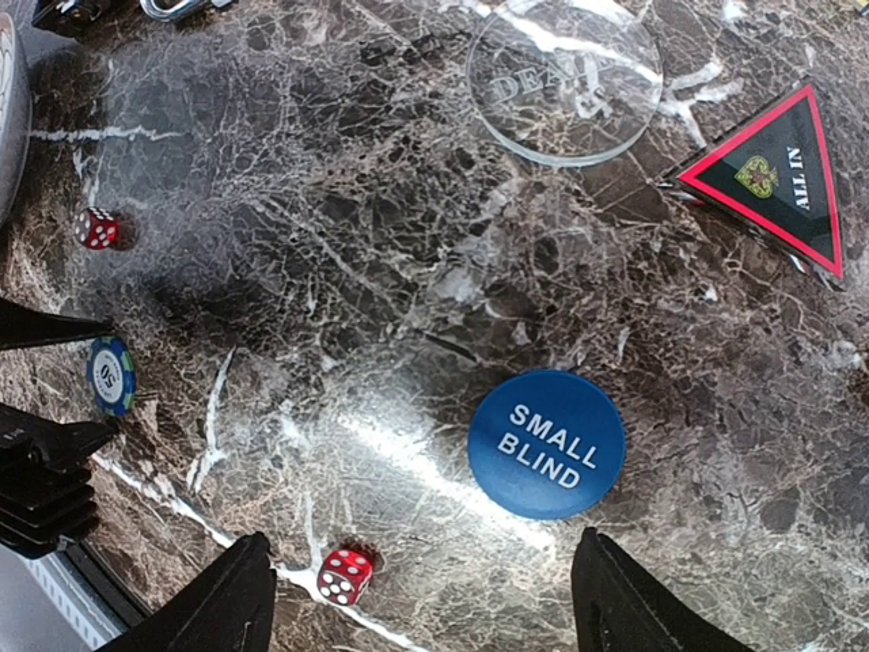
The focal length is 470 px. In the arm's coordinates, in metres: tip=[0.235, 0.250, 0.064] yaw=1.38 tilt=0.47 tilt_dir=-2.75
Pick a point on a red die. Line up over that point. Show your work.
Red die: at (345, 576)
Where the gripper would land: (468, 477)
Gap right in the picture ≈ -0.040 m
Gap up in the picture ≈ -0.037 m
Picture right, in the arm's axes = (cos(yaw), sin(yaw)) = (cos(1.38), sin(1.38)) = (0.190, 0.982)
Picture up, in the arm's axes = (-sin(yaw), cos(yaw)) = (-0.982, 0.190)
Move = gap right · picture right + gap up · picture up = -0.040 · (0.190, 0.982) + (-0.037) · (-0.982, 0.190) = (0.029, -0.046) m
Target = tip + move = (0.235, 0.250) + (0.029, -0.046) = (0.264, 0.204) m
Distance to move = √(0.029² + (-0.046)²) = 0.054 m
Already lined up (within 0.02 m)? 0.054 ≥ 0.02, so no
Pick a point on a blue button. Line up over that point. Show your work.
Blue button: at (547, 433)
Where the gripper would land: (468, 477)
Gap right in the picture ≈ 0.025 m
Gap up in the picture ≈ 0.018 m
Picture right, in the arm's axes = (cos(yaw), sin(yaw)) = (cos(1.38), sin(1.38)) = (0.190, 0.982)
Picture up, in the arm's axes = (-sin(yaw), cos(yaw)) = (-0.982, 0.190)
Move = gap right · picture right + gap up · picture up = 0.025 · (0.190, 0.982) + 0.018 · (-0.982, 0.190) = (-0.013, 0.028) m
Target = tip + move = (0.235, 0.250) + (-0.013, 0.028) = (0.222, 0.278) m
Distance to move = √((-0.013)² + 0.028²) = 0.031 m
Already lined up (within 0.02 m)? 0.031 ≥ 0.02, so no
